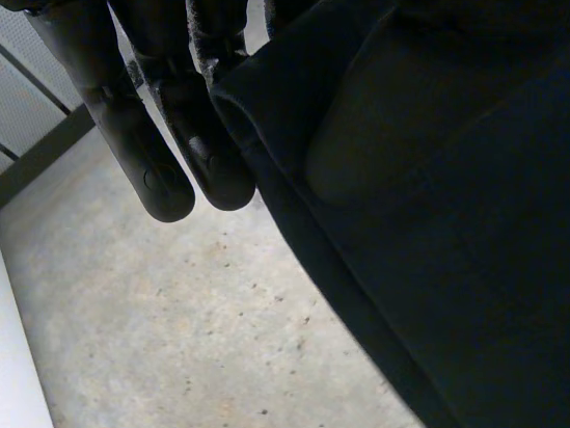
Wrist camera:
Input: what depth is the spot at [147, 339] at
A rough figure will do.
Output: about 76 cm
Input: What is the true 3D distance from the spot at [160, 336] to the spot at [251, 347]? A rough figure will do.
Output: about 21 cm
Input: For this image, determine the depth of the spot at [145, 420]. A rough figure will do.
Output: about 66 cm
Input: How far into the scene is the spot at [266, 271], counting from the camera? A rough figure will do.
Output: about 71 cm
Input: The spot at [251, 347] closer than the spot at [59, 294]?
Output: yes
